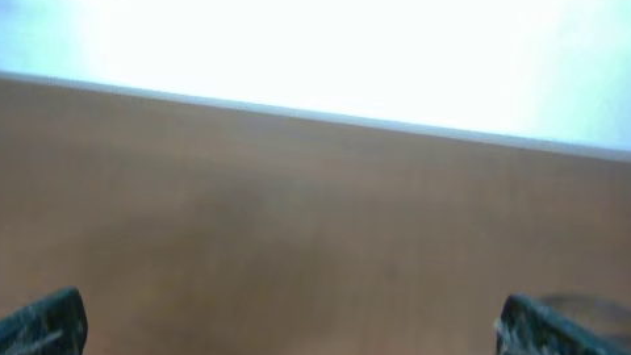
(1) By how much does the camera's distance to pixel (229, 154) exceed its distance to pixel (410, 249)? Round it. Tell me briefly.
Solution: Something like 12 centimeters.
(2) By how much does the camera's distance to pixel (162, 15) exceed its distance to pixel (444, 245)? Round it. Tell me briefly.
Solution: Something like 15 centimeters.
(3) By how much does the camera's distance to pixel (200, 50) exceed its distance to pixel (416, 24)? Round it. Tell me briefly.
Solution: Something like 9 centimeters.
